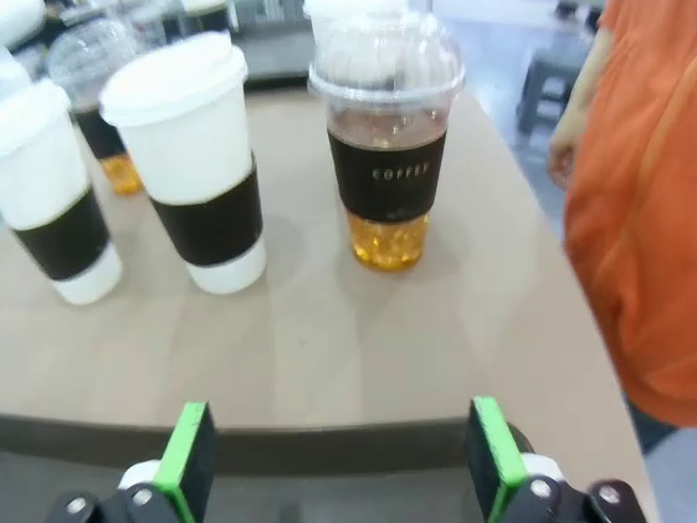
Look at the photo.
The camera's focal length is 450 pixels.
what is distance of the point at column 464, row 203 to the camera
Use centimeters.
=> 39.0
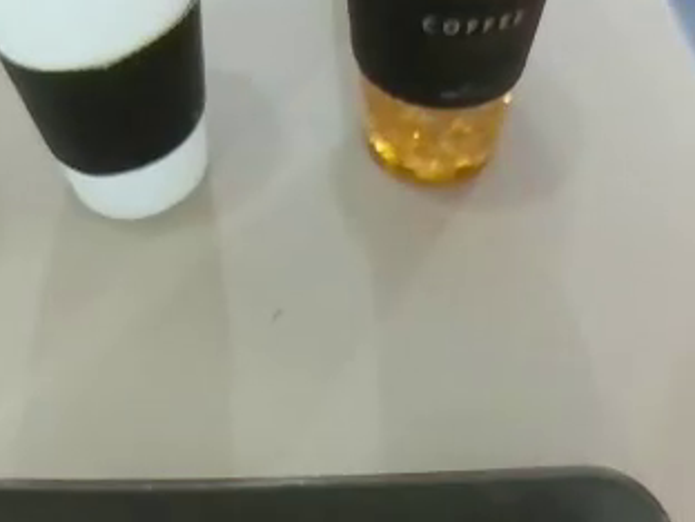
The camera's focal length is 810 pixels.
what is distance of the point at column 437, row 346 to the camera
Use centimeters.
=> 29.3
